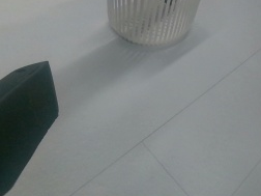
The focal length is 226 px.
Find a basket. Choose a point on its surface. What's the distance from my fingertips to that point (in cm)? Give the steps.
Where the fingertips would meet: pixel (163, 80), depth ~ 10.8 cm
Basket: pixel (158, 9), depth ~ 24.9 cm
Forward = object depth - fingertip depth = 24.9 - 10.8 = 14.1 cm
Right of the fingertips ~ 0.1 cm
Down from the fingertips ~ -8.4 cm
Total distance = sqrt(forward**2 + right**2 + down**2) = sqrt(14.1**2 + 0.1**2 + (-8.4)**2) = 16.4 cm
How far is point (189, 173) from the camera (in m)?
0.21
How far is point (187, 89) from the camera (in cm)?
27.1
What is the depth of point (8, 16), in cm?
29.8
